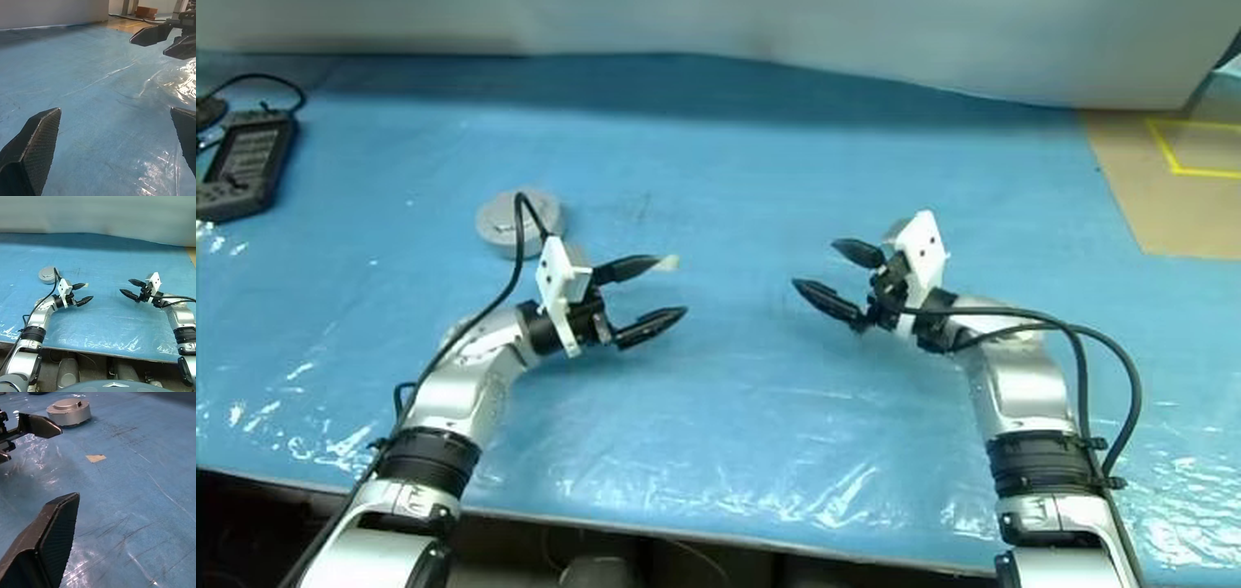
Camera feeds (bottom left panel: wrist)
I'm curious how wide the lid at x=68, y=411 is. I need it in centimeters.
about 8.9 centimeters
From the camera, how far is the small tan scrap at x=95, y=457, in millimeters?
about 273 millimeters
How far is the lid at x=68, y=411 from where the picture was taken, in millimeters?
about 356 millimeters
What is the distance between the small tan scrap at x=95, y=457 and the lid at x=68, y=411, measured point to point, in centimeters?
about 15.2 centimeters
